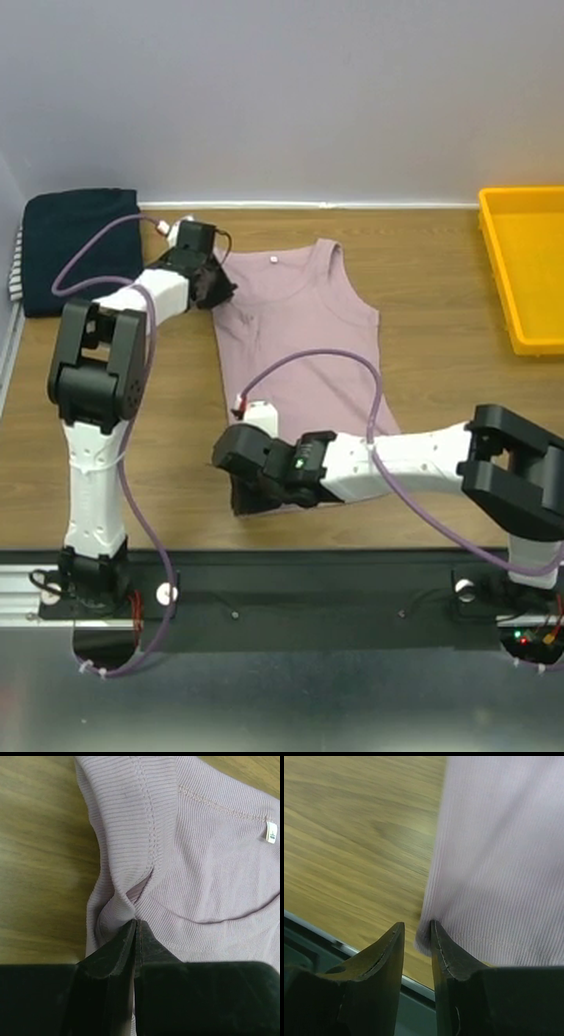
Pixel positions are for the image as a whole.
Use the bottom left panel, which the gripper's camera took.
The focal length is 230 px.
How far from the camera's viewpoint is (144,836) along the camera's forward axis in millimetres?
124

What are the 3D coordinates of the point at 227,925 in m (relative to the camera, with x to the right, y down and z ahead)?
(0.072, 0.024, 0.185)

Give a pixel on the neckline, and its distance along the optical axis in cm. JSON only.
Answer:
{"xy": [214, 855], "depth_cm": 16.6}

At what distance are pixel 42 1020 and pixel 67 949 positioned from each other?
0.385 feet

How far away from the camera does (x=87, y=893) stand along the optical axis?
13.7 centimetres

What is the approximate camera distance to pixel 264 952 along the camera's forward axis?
0.705ft

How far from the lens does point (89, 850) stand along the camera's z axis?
0.434 ft

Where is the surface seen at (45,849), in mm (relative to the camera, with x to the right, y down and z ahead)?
(-50, -25, 123)

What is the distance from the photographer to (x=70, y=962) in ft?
0.473

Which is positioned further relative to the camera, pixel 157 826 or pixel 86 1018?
pixel 157 826

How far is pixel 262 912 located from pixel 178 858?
0.100 m

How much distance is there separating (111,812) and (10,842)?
53 millimetres

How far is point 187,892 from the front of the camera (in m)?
0.164

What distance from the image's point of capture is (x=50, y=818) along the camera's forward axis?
12.0 centimetres

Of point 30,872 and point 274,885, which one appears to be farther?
point 274,885

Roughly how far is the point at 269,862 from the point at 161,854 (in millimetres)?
111

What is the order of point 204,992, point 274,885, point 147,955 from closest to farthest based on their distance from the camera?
point 204,992, point 147,955, point 274,885

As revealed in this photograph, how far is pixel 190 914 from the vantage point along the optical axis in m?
0.170
